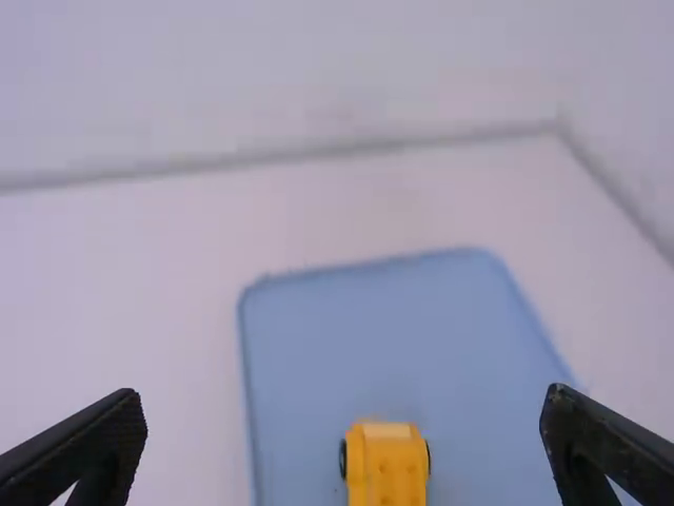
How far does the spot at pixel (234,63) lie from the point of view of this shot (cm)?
Looks like 42.8 centimetres.
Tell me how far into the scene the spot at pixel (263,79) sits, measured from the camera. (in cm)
The depth is 44.8 centimetres.
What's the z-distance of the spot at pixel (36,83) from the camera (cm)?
Its depth is about 40.2 centimetres.
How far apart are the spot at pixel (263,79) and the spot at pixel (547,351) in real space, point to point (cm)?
They're about 39.6 centimetres apart.
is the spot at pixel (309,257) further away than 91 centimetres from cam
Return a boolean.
false
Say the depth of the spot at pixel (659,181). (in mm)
Roughly 470 millimetres from the viewpoint.
